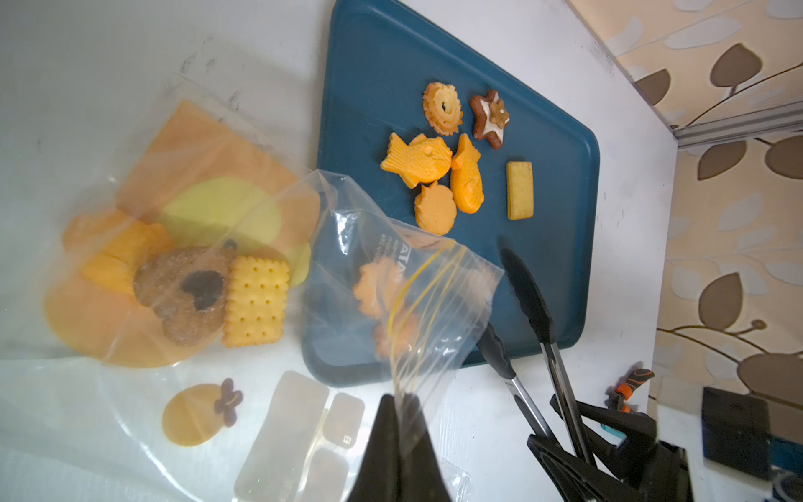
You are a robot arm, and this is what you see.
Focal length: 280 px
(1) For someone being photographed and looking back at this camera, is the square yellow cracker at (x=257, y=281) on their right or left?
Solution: right
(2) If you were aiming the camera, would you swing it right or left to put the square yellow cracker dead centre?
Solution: left
